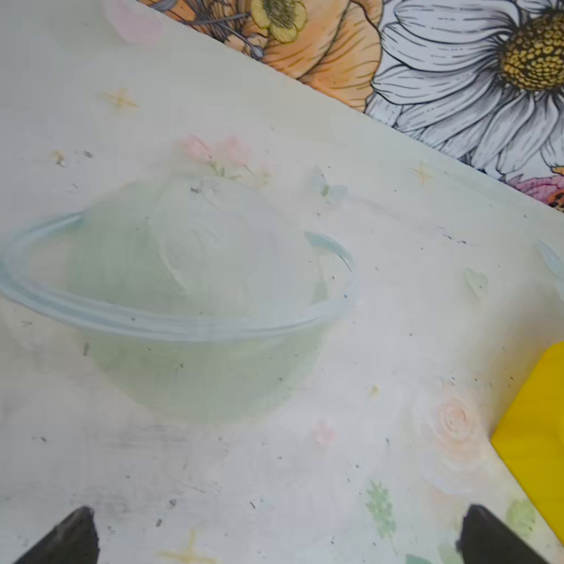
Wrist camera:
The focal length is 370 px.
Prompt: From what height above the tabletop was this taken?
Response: 25.2 cm

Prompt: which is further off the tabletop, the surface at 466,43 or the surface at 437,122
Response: the surface at 466,43

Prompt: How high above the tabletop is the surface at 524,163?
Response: 2.8 cm

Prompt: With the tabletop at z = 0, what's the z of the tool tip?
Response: 15.4 cm

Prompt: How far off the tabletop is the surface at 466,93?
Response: 6.1 cm

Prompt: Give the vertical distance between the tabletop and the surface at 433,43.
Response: 8.3 cm

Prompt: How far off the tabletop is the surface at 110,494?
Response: 0.0 cm

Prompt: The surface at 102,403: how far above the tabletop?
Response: 0.0 cm

